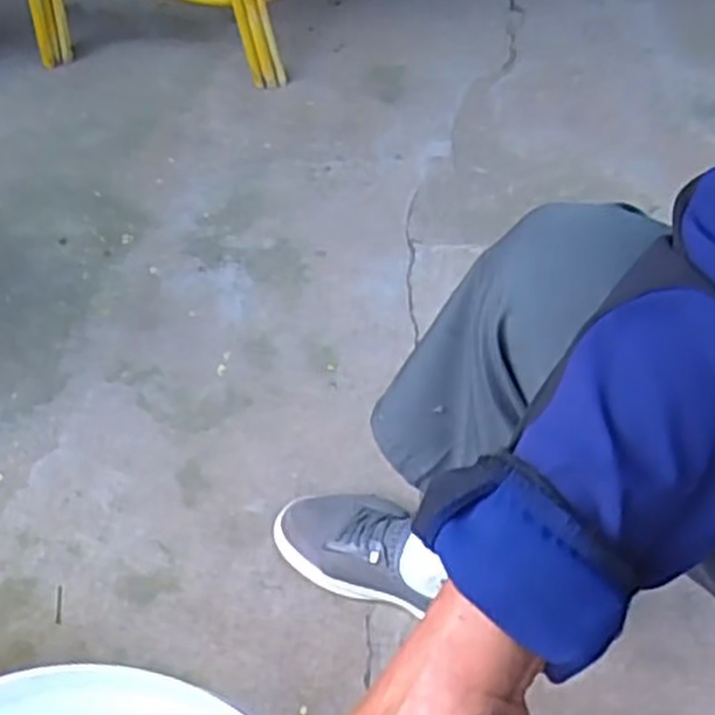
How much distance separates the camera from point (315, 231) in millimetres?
1240

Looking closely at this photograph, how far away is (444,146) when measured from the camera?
1405 millimetres

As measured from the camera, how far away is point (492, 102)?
59.88 inches

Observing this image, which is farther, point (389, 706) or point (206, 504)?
point (206, 504)

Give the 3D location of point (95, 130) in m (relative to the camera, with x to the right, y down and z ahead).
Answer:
(-0.499, -0.433, 1.523)

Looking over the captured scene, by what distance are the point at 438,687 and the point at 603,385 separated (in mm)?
141

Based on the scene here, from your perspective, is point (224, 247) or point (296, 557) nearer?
point (296, 557)

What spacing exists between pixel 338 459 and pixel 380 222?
1.438ft

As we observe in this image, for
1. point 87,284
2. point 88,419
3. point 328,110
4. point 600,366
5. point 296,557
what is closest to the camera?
point 600,366

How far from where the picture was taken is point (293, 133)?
1450mm

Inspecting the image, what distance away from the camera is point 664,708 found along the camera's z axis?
0.776 m

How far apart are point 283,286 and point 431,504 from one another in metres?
0.828

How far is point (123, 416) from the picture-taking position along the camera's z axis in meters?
1.007

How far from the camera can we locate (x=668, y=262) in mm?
362

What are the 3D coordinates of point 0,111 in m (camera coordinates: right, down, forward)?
(-0.694, -0.478, 1.541)

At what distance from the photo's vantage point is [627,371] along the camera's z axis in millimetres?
359

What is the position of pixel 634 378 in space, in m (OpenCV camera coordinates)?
(0.117, 0.008, 0.358)

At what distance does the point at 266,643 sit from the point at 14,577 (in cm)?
28.5

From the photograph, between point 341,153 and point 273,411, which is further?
point 341,153

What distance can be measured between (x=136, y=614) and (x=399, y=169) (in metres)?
0.834

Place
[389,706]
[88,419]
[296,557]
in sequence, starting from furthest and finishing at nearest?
1. [88,419]
2. [296,557]
3. [389,706]

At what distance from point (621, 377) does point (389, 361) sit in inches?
27.51

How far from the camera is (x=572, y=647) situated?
32.3cm
